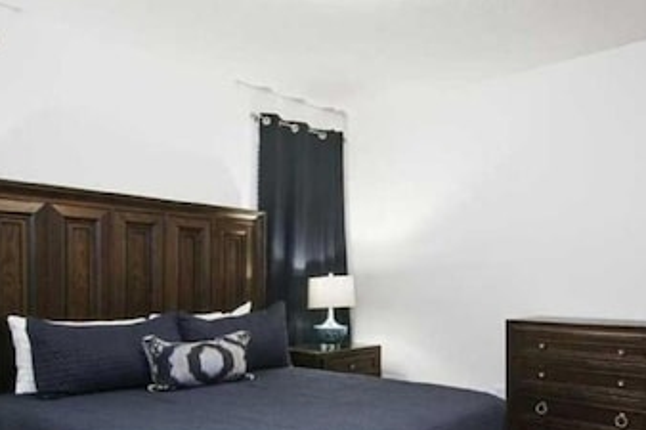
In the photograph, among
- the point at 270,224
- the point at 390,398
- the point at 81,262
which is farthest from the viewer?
the point at 270,224

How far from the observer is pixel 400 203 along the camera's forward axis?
490 cm

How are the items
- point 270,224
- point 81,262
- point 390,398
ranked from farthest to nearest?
point 270,224, point 81,262, point 390,398

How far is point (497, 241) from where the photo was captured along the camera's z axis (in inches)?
169

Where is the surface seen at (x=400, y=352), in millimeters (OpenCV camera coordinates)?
(605, 1080, 4775)

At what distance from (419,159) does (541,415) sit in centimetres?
212

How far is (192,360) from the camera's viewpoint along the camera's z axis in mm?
2998

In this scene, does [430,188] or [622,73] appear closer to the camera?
[622,73]

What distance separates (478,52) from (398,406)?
2315 millimetres

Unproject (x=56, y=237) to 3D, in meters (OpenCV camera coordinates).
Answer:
(-1.42, 0.13, 3.34)

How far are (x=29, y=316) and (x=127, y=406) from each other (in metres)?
0.99

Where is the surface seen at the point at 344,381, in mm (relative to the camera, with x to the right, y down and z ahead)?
(115, 870, 3176)

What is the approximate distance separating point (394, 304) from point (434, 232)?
66 centimetres

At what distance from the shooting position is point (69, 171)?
3565mm

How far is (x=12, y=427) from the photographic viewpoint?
2427 millimetres

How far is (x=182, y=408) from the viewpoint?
253 centimetres

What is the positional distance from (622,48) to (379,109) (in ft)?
6.06

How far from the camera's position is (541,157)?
13.6ft

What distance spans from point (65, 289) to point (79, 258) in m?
0.18

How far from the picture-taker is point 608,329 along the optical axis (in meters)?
3.23

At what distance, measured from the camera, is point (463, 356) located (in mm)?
4389

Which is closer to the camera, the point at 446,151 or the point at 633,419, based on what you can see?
the point at 633,419

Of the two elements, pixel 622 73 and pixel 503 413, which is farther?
pixel 622 73
